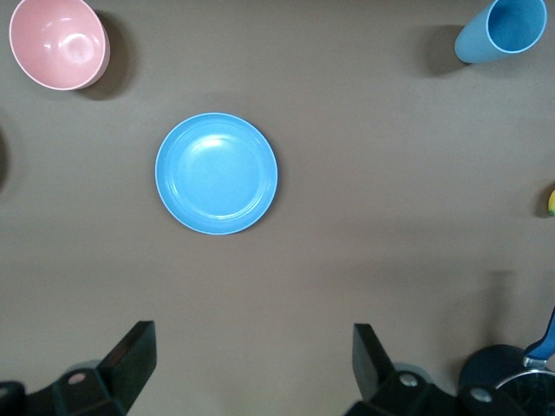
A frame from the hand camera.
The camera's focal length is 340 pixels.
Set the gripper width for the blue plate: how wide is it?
About 19.9 cm, judging by the image.
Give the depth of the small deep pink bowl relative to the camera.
The small deep pink bowl sits about 51.8 cm away.
